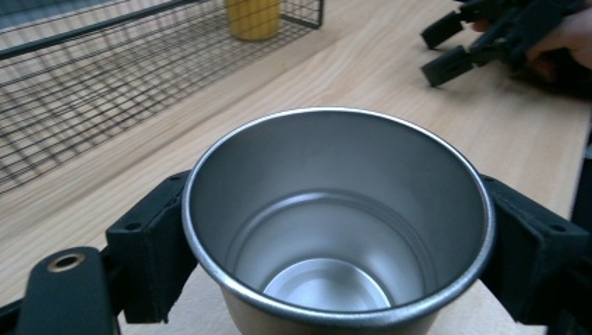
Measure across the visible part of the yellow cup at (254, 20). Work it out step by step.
Physical size ≈ 5.6 cm
Endpoints: (229, 20), (278, 20)
Apparent size = 278 - 229 = 49 px
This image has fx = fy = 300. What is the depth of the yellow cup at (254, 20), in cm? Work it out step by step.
Depth = focal length * physical size / apparent size = 300 * 5.6 / 49 = 34.3 cm
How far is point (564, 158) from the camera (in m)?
0.228
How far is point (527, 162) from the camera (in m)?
0.224
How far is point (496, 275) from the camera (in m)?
0.075
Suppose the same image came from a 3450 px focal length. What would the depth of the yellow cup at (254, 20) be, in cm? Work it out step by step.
Depth = focal length * physical size / apparent size = 3450 * 5.6 / 49 = 394.3 cm
